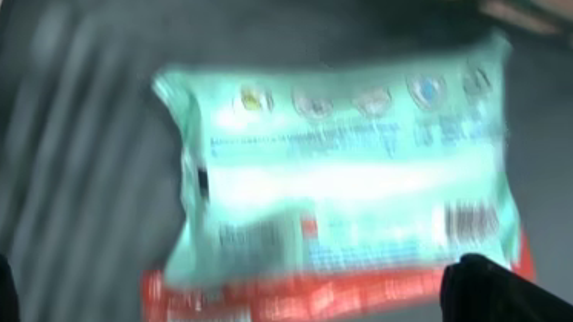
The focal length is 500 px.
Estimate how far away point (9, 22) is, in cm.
18.1
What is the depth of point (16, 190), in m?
0.188
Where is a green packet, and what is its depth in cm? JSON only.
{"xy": [343, 158], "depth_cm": 16.1}
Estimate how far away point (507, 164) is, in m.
0.202
